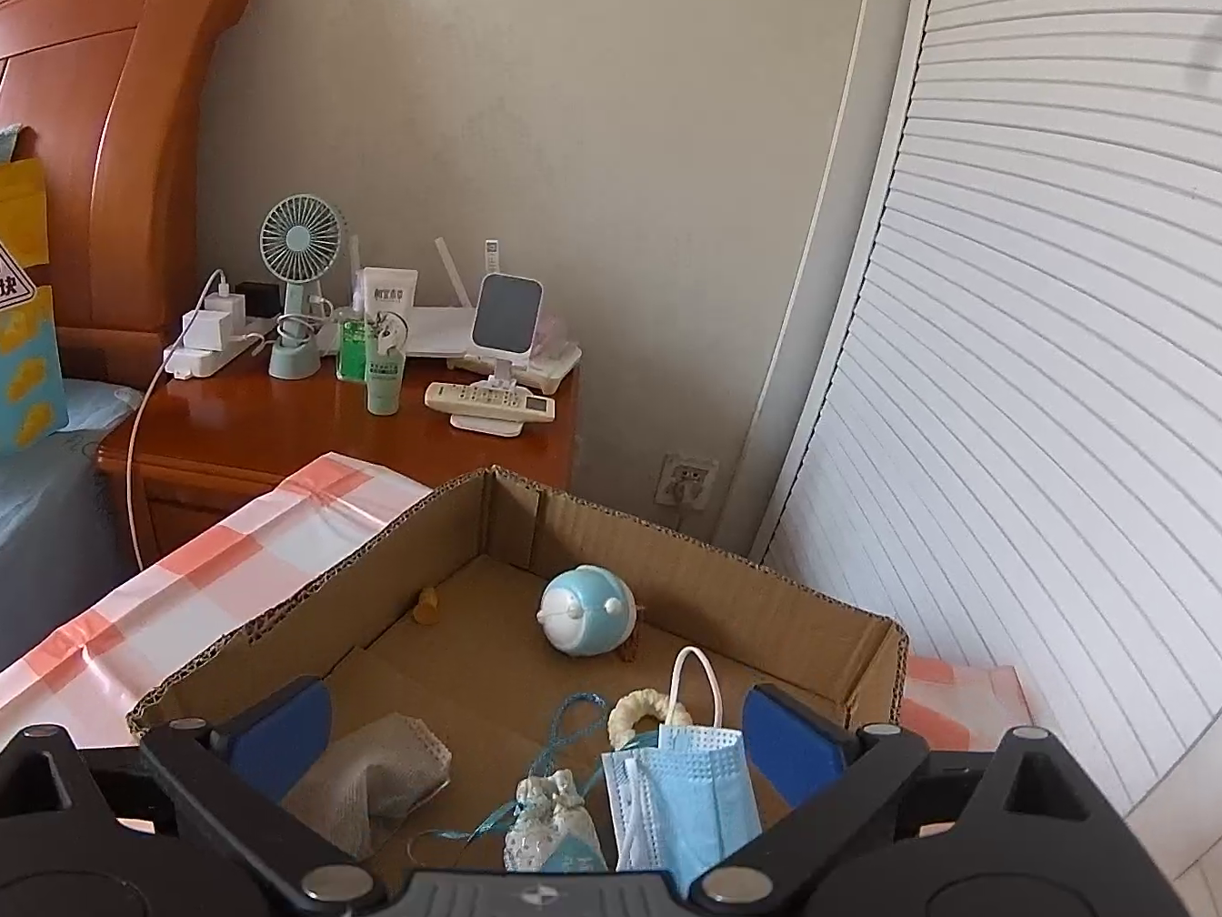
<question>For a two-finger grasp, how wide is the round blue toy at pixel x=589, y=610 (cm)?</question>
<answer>~4.7 cm.</answer>
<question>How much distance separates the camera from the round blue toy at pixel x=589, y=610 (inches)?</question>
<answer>~12.7 in.</answer>
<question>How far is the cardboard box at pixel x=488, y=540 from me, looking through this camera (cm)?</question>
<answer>~40.4 cm.</answer>
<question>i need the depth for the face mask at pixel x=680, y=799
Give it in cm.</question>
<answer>~21.5 cm.</answer>
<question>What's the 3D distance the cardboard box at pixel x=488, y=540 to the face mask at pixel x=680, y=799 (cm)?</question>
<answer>~22.2 cm.</answer>
